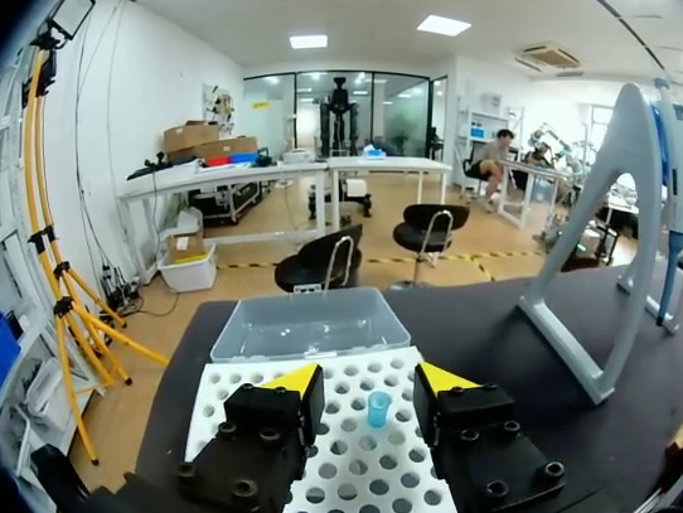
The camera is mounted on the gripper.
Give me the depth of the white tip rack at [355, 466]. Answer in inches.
about 3.5 in
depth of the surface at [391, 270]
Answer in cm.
about 188.7 cm
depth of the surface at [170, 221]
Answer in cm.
about 239.5 cm
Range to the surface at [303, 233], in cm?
about 201.5 cm
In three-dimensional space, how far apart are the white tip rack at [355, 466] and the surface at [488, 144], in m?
about 3.844 m
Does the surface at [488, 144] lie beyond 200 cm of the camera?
yep
